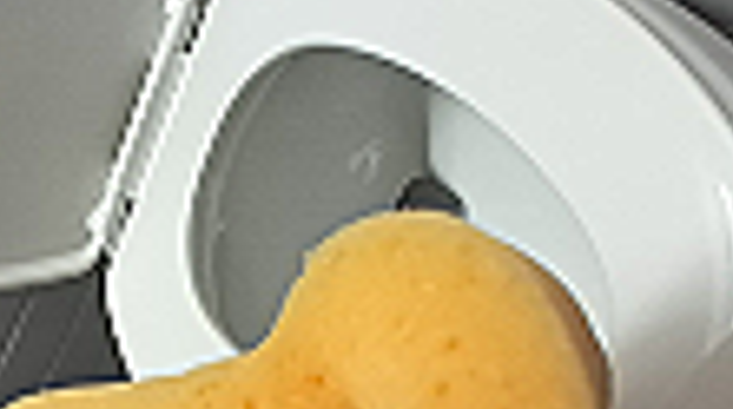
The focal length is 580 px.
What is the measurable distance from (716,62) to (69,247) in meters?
0.460

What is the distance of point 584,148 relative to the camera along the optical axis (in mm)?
228

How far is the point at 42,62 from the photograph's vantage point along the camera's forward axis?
416 millimetres

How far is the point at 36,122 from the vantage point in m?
0.427

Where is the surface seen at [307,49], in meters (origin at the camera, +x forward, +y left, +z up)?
(0.413, 0.043, 0.111)

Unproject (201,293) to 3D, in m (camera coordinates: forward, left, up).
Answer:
(0.421, 0.122, -0.066)

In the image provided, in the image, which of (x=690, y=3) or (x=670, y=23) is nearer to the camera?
(x=670, y=23)

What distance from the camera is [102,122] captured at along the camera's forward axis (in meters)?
0.450

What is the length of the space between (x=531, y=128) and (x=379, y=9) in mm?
118

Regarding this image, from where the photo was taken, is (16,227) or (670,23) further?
(16,227)

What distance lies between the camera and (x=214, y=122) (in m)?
0.428

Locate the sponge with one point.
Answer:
(373, 372)

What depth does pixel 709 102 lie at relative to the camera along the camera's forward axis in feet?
0.669

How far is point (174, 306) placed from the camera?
41.8 centimetres

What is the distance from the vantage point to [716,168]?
0.200 m

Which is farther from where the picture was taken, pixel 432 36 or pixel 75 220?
pixel 75 220

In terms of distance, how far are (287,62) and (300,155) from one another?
0.123 meters

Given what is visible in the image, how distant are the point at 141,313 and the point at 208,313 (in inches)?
2.60
